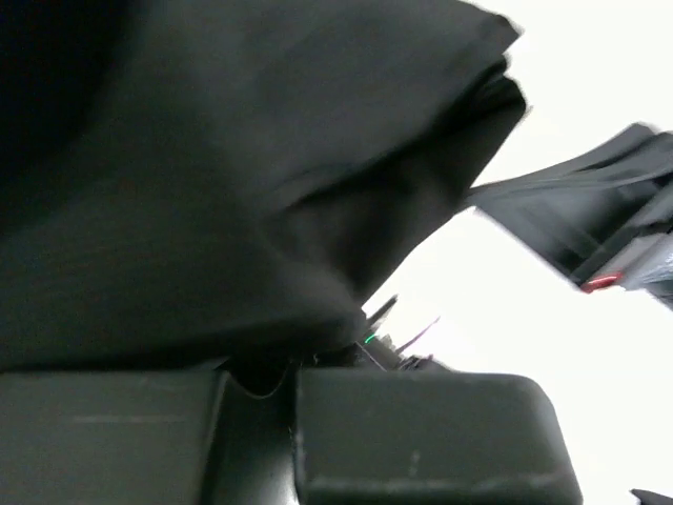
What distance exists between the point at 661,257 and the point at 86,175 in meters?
0.295

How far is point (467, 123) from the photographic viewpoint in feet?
0.702

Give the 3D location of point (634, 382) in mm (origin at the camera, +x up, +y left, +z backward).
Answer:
(-185, -451, -601)

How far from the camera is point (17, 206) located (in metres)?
0.073

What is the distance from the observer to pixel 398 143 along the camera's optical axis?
0.189m

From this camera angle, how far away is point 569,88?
50.7 centimetres

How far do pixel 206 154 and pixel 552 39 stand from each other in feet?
1.299

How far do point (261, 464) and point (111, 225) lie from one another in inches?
2.24

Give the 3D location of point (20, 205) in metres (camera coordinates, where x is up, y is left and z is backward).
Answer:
(0.009, 0.055, -0.073)

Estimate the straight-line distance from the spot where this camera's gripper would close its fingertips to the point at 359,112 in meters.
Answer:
0.073

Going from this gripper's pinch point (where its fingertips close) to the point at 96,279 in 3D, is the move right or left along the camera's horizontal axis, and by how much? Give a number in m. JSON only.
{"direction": "left", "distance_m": 0.041}

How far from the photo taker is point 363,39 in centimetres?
13.0

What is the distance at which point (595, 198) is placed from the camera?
0.784 ft

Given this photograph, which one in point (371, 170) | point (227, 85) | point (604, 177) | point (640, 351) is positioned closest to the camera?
point (227, 85)

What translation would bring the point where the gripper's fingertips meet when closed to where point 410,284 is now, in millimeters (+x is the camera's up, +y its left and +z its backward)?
(-32, -148, -568)

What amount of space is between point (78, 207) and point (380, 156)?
133 mm

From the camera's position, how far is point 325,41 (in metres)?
0.118

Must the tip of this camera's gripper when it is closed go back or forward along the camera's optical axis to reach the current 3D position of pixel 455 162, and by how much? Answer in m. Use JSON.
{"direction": "forward", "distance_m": 0.054}

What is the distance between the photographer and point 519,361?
679 millimetres

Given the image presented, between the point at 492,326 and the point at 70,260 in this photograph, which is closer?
the point at 70,260

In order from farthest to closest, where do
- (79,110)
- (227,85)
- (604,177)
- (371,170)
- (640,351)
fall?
(640,351) > (604,177) > (371,170) > (227,85) > (79,110)

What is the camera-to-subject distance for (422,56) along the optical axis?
0.161 meters

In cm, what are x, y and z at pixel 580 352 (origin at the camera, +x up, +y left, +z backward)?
(-14.8, -38.8, -62.8)

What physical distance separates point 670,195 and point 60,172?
0.944 feet

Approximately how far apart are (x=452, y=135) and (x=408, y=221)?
0.056 m

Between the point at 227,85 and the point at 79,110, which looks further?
the point at 227,85

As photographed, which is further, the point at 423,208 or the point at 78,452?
the point at 423,208
